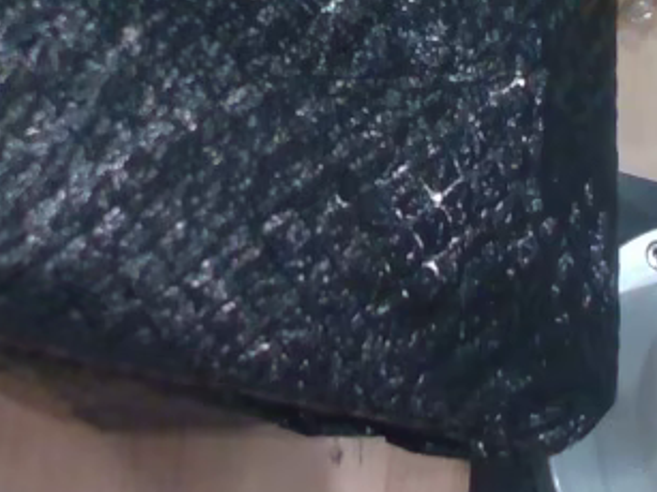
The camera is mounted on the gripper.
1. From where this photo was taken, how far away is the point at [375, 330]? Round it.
25 centimetres
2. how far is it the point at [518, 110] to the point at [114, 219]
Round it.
9 centimetres
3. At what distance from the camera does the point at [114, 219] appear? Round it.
23 centimetres
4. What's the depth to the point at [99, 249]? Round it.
23 centimetres
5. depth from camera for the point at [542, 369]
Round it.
26 centimetres
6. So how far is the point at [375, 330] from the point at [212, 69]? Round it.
6 centimetres
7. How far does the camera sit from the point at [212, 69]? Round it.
25 centimetres
